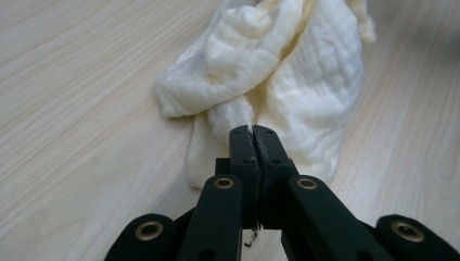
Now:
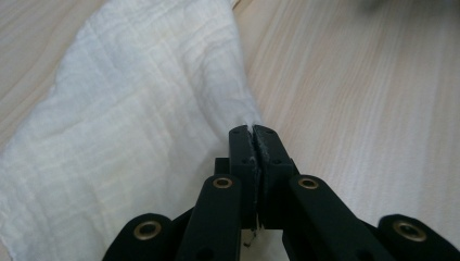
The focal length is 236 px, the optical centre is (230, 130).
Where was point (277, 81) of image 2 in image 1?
hidden
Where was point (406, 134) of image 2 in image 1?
[408, 66]
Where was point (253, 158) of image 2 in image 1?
on the gripper
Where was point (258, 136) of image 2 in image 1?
on the gripper
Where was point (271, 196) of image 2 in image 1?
on the gripper
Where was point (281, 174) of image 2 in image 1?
on the gripper
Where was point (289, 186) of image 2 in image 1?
on the gripper
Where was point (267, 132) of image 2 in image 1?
on the gripper
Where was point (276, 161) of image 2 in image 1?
on the gripper
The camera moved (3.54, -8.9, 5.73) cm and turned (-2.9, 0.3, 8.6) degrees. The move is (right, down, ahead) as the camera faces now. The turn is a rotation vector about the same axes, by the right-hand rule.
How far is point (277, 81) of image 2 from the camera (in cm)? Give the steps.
In image 1: hidden, so can't triangulate
Depth ≈ 15.7 cm
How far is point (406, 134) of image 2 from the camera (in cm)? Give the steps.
In image 1: (408, 66)
Lens distortion: small
Without the rotation = (408, 66) rotated by (2.9, -0.3, -8.6) degrees = (397, 27)
Disparity in y = 27 − 134 = -107 px
Pixels from centre = 27 − 130 = -103 px
Depth = (focal length × move down − pixels from centre × move ahead) / disparity = (236 × (-8.9) − (-103) × 5.73) / (-107) = (-2100.4 − (-590.19)) / (-107) = -1510.21 / (-107) = 14.1 cm
